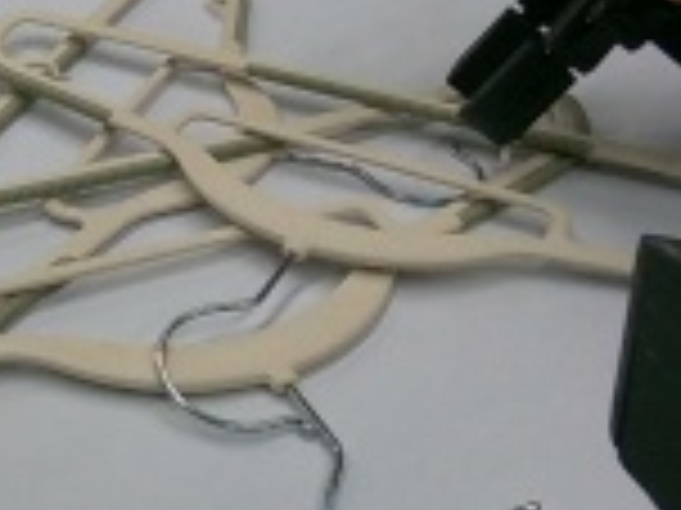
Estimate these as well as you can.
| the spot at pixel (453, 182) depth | 39.2 centimetres. |
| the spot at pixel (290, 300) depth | 32.6 centimetres. |
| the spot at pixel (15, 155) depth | 38.5 centimetres. |
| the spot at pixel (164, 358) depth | 29.1 centimetres. |
